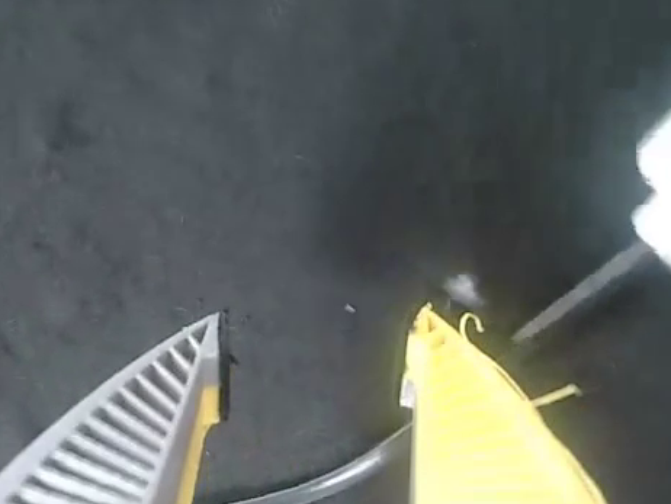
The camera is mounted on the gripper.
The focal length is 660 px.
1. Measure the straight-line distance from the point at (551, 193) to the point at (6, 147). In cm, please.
14.7
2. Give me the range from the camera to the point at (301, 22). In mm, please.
151
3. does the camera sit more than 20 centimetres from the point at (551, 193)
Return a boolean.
false
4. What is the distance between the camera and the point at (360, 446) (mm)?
161
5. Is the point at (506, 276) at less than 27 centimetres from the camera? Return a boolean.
true
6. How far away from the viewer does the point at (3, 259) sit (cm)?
19.0
